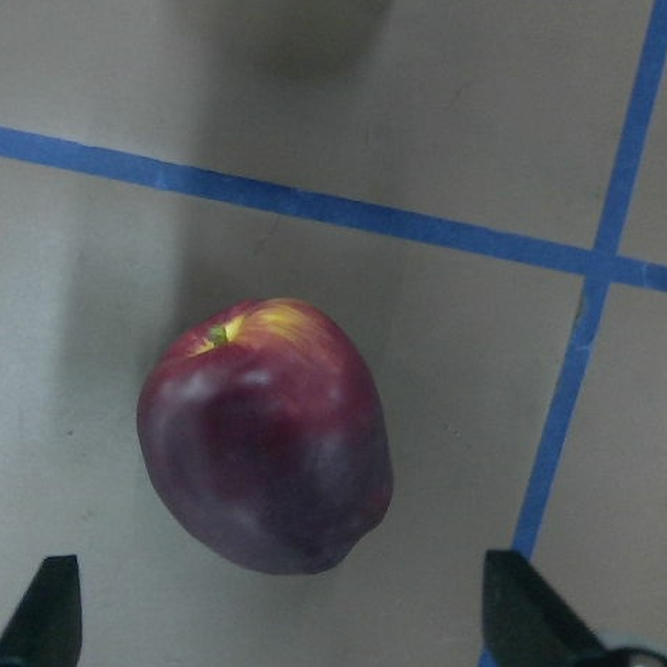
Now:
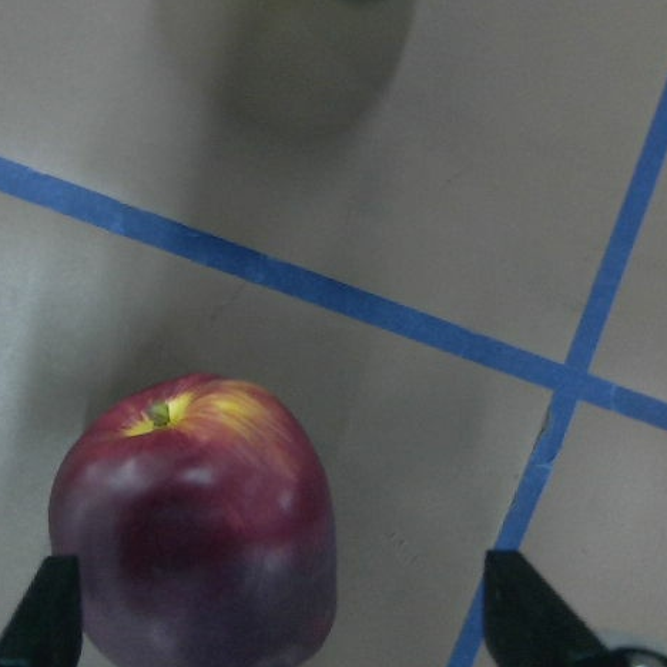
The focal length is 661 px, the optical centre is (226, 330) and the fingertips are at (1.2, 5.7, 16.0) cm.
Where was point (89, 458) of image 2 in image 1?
[163, 377]
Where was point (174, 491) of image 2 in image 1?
[237, 393]
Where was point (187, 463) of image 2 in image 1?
[245, 369]
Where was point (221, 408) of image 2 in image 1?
[269, 320]
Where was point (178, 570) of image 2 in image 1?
[250, 457]
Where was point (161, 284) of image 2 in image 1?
[206, 228]
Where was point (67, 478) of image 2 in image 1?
[148, 396]
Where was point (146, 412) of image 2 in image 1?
[206, 337]
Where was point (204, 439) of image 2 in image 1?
[258, 347]
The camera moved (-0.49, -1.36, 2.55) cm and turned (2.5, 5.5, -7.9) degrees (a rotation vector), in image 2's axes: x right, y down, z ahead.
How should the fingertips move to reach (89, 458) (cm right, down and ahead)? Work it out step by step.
Same point in image 1: (163, 377)
Lens distortion: small
Without the rotation = (163, 377) rotated by (-2.5, -5.5, 7.9) degrees = (90, 393)
Disparity in y = 393 − 458 = -65 px
Pixels from centre = 393 − 330 = 63 px
Depth = (focal length × move down − pixels from centre × move ahead) ÷ disparity = (661 × (-1.36) − 63 × 2.55) ÷ (-65) = (-898.96 − 160.65) ÷ (-65) = -1059.61 ÷ (-65) = 16.3 cm
Right of the camera = (x − centre x) × depth ÷ focal length = (89 − 226) × 16.3 ÷ 661 = -3.4 cm
Down from the camera = (y − centre y) × depth ÷ focal length = (458 − 330) × 16.3 ÷ 661 = 3.2 cm
Offset = (right, down, depth) − fingertips = (-3.4, 3.2, 16.3) − (1.2, 5.7, 16.0) = (-4.6, -2.5, 0.3) cm
If I closed now, would that point be between the fingertips? no
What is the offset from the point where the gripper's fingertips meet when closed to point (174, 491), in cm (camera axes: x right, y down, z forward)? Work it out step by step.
Same point in image 1: (237, 393)
Lens distortion: small
Without the rotation = (237, 393) rotated by (-2.5, -5.5, 7.9) degrees = (163, 419)
Disparity in y = 419 − 491 = -72 px
Pixels from centre = 419 − 330 = 89 px
Depth = (focal length × move down − pixels from centre × move ahead) ÷ disparity = (661 × (-1.36) − 89 × 2.55) ÷ (-72) = (-898.96 − 226.95) ÷ (-72) = -1125.91 ÷ (-72) = 15.6 cm
Right of the camera = (x − centre x) × depth ÷ focal length = (174 − 226) × 15.6 ÷ 661 = -1.2 cm
Down from the camera = (y − centre y) × depth ÷ focal length = (491 − 330) × 15.6 ÷ 661 = 3.8 cm
Offset = (right, down, depth) − fingertips = (-1.2, 3.8, 15.6) − (1.2, 5.7, 16.0) = (-2.4, -1.9, -0.4) cm
If I closed now, would that point be between the fingertips? no
